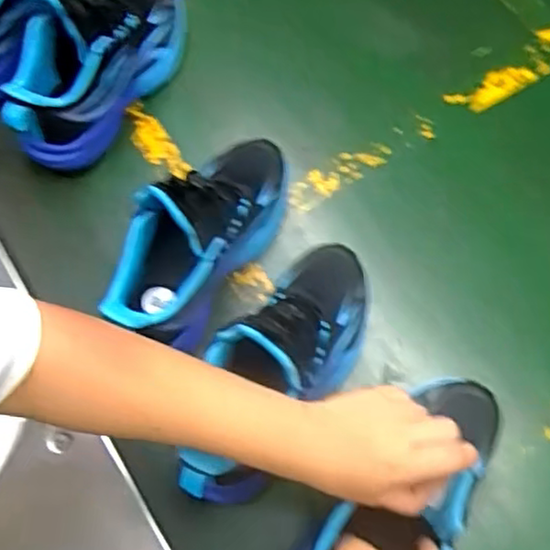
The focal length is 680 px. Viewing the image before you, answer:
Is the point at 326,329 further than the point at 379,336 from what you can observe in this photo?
No

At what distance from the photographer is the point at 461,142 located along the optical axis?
26.48 inches

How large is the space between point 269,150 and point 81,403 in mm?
320

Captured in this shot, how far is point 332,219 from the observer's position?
2.132 feet

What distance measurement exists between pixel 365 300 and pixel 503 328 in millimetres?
140

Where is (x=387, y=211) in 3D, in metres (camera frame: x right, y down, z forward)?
(0.108, -0.061, 0.650)

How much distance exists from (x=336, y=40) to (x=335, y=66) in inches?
1.35

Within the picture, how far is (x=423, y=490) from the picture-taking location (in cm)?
43.6

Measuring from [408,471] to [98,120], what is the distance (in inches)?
16.93

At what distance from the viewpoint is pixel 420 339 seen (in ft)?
2.010

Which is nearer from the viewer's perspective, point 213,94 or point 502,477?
point 502,477

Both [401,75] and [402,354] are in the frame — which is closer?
[402,354]

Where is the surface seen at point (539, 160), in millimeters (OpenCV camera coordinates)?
(256, -110, 657)

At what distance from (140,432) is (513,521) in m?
0.333

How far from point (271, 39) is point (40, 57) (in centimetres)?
24.1

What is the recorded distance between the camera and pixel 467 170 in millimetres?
659

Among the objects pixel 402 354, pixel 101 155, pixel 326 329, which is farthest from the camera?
pixel 101 155

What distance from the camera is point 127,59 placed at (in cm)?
63.6

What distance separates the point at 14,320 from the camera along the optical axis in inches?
13.78

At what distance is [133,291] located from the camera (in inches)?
22.58

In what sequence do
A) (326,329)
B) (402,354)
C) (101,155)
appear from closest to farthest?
(326,329), (402,354), (101,155)

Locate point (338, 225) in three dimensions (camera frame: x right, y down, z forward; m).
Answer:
(0.061, -0.047, 0.648)

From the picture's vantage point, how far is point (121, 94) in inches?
25.78
